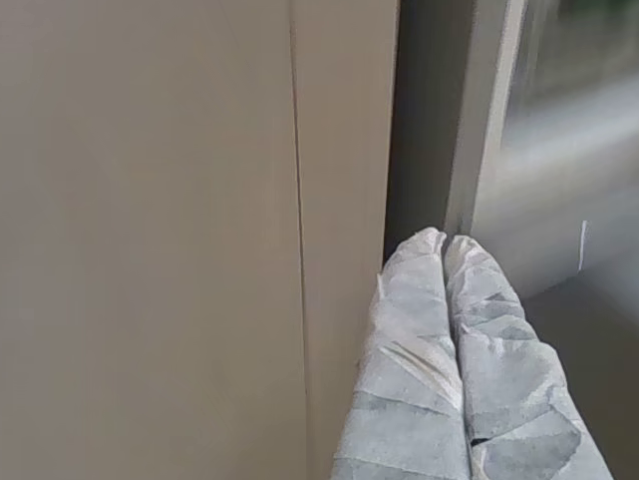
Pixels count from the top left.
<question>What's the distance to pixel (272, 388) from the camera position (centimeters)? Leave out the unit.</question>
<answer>53</answer>
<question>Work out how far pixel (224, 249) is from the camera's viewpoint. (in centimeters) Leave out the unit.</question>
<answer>43</answer>
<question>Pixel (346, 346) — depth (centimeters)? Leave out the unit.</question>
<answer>50</answer>
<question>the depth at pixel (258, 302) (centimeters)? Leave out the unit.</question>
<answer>47</answer>
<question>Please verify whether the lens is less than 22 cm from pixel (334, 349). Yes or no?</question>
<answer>No</answer>
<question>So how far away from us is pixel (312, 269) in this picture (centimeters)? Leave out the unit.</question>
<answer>45</answer>
